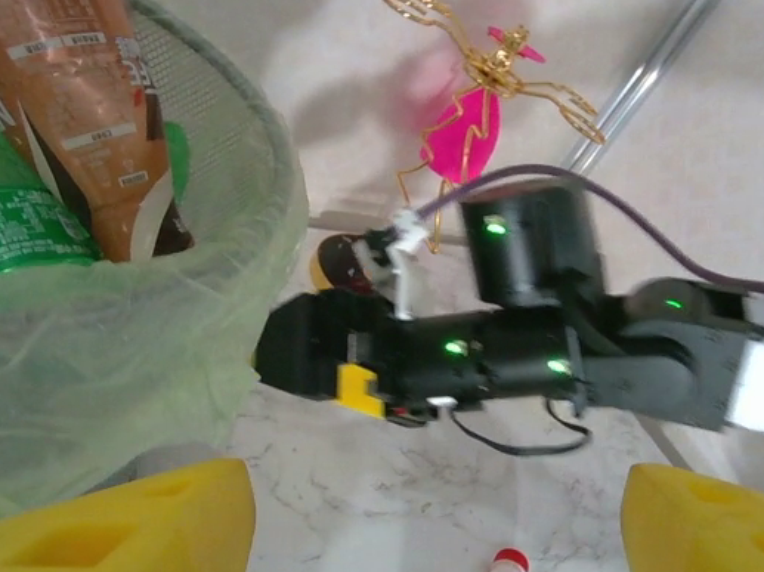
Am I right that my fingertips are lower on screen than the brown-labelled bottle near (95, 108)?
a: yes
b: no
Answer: a
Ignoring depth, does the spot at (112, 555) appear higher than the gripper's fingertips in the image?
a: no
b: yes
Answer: a
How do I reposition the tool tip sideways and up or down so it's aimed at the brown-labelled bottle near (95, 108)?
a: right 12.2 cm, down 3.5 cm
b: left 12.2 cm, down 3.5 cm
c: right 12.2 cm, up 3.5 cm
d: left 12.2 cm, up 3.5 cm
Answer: d
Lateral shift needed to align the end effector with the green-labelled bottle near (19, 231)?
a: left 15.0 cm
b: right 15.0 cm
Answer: a
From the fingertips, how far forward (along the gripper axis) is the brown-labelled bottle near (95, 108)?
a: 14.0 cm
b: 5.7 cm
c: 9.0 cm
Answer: a
